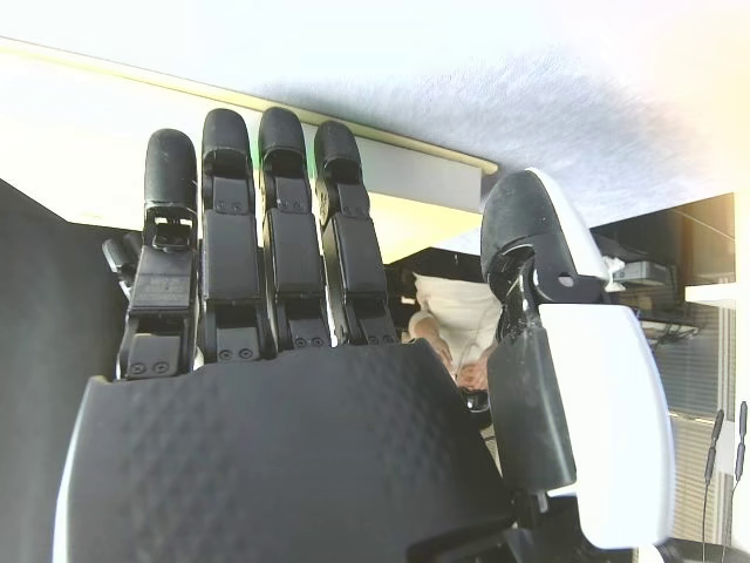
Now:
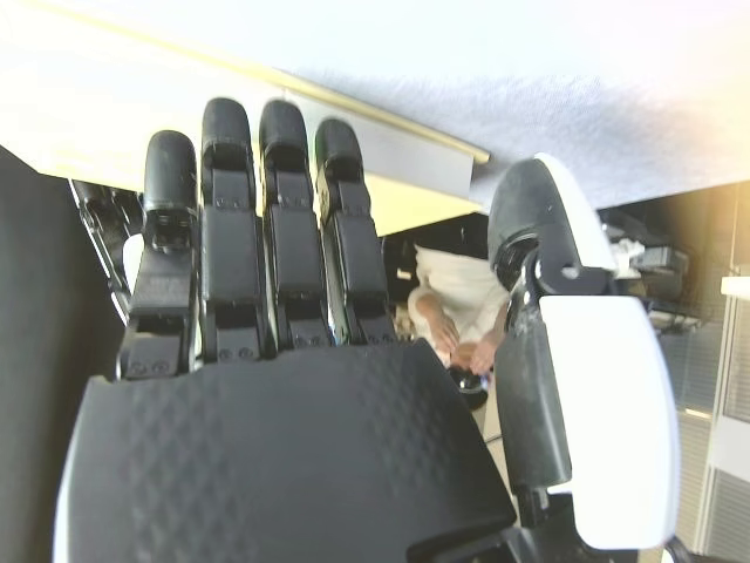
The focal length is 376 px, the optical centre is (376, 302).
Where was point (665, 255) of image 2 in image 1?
[644, 268]
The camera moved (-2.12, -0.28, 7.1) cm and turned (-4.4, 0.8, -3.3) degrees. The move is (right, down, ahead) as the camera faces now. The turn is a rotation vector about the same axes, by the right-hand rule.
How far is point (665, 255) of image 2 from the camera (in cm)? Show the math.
Same point in image 1: (644, 268)
Lens distortion: too large to triangulate
Depth: about 99.6 cm
